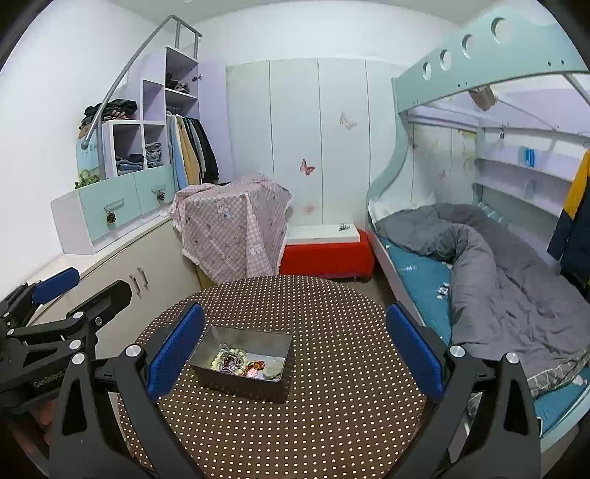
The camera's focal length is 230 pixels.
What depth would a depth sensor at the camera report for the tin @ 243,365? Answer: 0.34 metres
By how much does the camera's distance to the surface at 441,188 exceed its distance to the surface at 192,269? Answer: 0.32 metres
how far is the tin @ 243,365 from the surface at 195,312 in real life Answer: 0.31 metres
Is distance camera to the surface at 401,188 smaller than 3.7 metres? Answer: yes
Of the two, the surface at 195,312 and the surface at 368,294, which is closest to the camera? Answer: the surface at 195,312
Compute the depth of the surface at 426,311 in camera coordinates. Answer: 0.78 metres
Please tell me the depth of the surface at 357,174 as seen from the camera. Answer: 1.74 metres
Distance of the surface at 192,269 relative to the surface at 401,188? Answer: 1.71 metres
